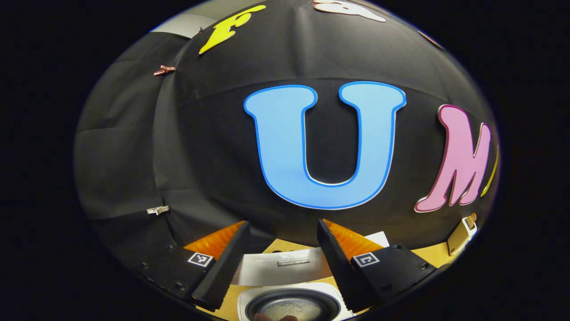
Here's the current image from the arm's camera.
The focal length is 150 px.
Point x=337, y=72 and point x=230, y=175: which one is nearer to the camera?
Pretty sure it's point x=337, y=72.
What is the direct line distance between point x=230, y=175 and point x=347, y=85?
Straight line: 40.0 centimeters.
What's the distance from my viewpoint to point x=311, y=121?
26.1 centimeters.
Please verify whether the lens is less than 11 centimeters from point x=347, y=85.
No.
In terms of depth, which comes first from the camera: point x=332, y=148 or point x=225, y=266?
Closer: point x=225, y=266
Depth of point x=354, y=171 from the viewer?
Looks like 26.4 centimeters.
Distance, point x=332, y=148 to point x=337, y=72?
I'd say 17.6 centimeters.
